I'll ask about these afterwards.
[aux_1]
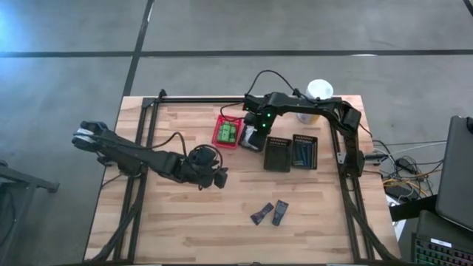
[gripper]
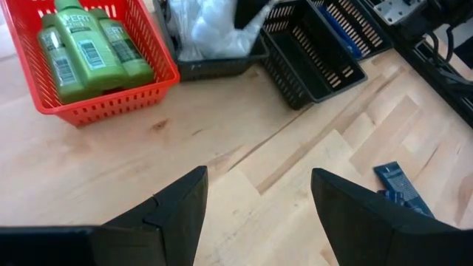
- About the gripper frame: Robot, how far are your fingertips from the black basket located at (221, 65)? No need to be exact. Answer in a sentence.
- The straight-line distance between the gripper tips and the black basket located at (221, 65) is 19 centimeters.
